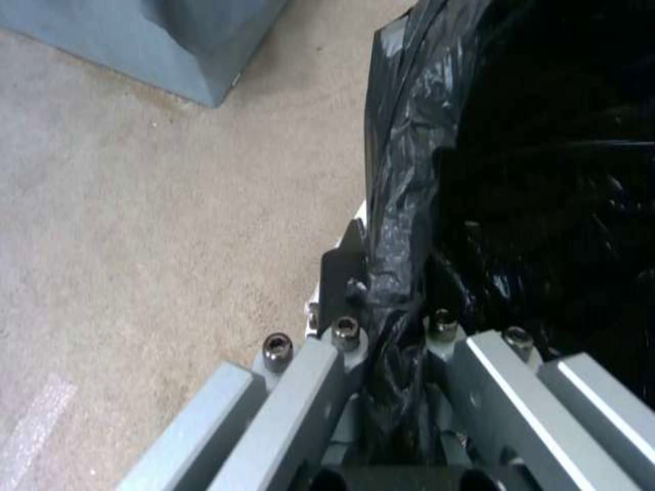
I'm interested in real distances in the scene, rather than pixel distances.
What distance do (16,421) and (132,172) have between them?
0.292 meters

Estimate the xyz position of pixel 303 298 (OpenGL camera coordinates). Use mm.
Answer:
(-32, -49, -435)

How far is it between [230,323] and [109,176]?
306 millimetres

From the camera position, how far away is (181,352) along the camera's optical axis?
41.9 cm

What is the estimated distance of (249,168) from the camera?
51.9cm

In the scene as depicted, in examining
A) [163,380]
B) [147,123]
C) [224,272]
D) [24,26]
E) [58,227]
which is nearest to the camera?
[163,380]

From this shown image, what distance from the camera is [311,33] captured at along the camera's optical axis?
2.036 feet

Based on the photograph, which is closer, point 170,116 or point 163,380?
point 163,380

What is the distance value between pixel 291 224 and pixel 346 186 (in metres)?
0.091

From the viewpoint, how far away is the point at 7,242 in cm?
51.0

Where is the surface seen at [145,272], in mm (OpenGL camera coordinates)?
(-258, -26, -468)

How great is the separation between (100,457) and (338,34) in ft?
1.972

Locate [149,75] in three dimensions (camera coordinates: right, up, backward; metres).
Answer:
(-0.316, 0.228, -0.582)

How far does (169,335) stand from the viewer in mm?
429

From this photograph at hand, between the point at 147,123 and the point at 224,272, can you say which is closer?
the point at 224,272

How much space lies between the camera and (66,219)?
1.698 feet

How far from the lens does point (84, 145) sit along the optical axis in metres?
0.574

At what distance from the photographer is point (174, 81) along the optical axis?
0.562 meters

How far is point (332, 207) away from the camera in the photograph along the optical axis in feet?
1.572

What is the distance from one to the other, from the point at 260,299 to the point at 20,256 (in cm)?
38.5

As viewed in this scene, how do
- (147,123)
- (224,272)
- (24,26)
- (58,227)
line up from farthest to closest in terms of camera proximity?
(24,26) > (147,123) > (58,227) > (224,272)

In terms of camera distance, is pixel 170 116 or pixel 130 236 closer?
pixel 130 236

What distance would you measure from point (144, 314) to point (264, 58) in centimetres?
39.1
